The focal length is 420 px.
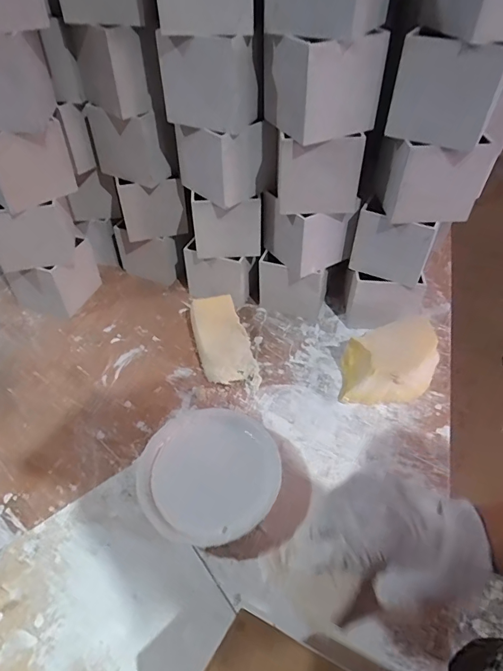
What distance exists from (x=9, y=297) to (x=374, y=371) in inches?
27.54

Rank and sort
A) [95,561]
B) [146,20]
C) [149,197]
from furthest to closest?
[149,197] > [146,20] > [95,561]

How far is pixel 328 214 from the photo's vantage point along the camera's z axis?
0.632m

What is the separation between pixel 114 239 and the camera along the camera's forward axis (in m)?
0.844

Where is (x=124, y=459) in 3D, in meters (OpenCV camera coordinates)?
(-0.177, 0.174, 0.585)

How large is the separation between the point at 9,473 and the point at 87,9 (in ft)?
2.062

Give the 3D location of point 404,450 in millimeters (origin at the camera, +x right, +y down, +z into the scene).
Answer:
(215, 163, 589)

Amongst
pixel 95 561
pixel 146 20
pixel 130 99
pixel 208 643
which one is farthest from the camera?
pixel 130 99

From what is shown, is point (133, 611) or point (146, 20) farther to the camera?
point (146, 20)

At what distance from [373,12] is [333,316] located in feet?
1.476

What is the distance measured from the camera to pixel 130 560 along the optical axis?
0.494 metres

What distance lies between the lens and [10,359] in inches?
28.07

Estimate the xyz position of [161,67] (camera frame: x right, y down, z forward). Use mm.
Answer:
(-121, -361, 562)

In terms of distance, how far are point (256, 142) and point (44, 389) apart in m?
0.506

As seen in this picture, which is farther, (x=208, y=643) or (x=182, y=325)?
(x=182, y=325)

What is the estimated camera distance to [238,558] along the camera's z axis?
497 mm

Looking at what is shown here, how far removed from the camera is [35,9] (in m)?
0.529

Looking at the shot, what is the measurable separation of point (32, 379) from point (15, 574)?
0.298 meters

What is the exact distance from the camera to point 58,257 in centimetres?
72.5

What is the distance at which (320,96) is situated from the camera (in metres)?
0.504

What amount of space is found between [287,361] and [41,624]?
468 mm

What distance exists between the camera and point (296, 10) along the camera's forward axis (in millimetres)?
483

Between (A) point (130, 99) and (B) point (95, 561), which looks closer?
(B) point (95, 561)
